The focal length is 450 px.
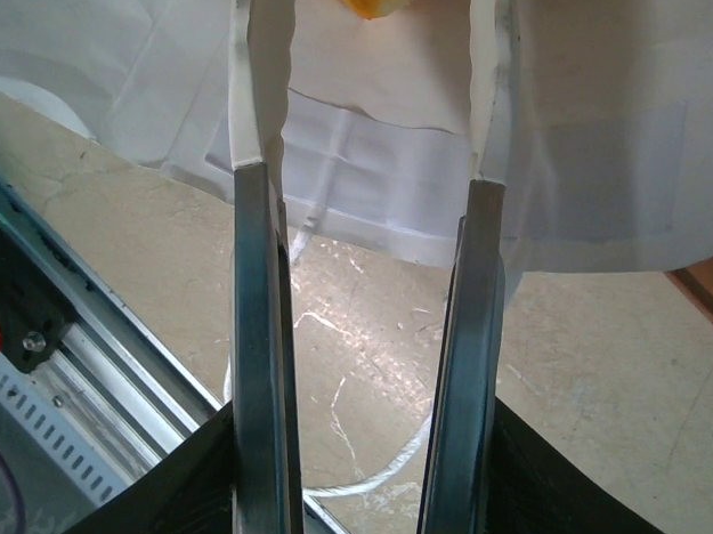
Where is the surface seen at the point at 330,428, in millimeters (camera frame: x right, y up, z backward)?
(-17, -103, -285)

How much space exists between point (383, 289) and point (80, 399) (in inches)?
9.86

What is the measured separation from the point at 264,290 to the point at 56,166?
0.30 metres

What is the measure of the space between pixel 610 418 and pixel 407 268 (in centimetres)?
13.6

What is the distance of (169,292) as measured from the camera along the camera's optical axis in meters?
0.30

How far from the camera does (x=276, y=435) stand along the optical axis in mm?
77

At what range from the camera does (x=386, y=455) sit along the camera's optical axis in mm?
278

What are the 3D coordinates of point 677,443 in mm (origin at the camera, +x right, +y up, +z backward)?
(169, -93, -234)

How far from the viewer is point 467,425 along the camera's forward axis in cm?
7.6

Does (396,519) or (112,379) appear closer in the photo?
(396,519)

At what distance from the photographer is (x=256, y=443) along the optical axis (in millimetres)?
77

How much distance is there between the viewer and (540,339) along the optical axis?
9.52 inches

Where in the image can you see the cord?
(357, 484)

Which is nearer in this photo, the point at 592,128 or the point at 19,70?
the point at 592,128

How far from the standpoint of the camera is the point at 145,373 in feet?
1.04

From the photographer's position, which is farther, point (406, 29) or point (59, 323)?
point (59, 323)

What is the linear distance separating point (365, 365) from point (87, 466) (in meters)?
0.25

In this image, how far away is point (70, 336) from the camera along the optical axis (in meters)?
0.33
